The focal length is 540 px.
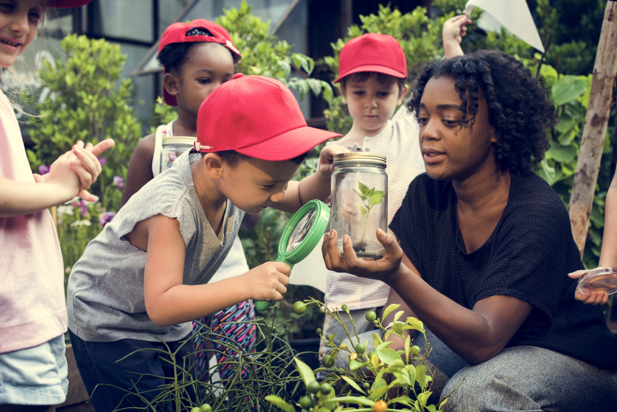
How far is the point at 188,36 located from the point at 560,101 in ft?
7.07

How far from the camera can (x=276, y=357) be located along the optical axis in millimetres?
1259

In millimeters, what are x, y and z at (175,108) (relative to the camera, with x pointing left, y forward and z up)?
(1002, 4066, 731)

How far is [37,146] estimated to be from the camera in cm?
489

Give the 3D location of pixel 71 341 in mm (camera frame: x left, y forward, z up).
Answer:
(804, 1834, -458)

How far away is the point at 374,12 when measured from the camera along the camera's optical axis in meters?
6.30

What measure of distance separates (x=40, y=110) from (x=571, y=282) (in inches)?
182

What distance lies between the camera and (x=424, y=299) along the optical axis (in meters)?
1.56

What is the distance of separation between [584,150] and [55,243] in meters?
2.19

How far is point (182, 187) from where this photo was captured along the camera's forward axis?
5.20 feet

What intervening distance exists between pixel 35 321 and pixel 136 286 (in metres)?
0.34

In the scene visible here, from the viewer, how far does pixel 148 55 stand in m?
5.93

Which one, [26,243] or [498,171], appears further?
[498,171]

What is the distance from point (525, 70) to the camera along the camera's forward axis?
2.02m

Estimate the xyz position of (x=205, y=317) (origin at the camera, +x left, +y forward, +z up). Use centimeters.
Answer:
(42, 221, -46)

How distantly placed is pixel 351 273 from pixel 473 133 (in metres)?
0.71

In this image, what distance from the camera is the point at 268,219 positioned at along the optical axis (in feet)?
11.0

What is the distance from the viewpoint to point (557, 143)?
335 cm

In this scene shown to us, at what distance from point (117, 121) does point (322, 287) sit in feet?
9.46

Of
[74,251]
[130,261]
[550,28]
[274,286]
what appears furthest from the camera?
[550,28]

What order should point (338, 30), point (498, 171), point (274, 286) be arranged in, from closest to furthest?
point (274, 286)
point (498, 171)
point (338, 30)

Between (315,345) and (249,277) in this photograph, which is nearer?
(249,277)

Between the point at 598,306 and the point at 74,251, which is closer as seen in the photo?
the point at 598,306
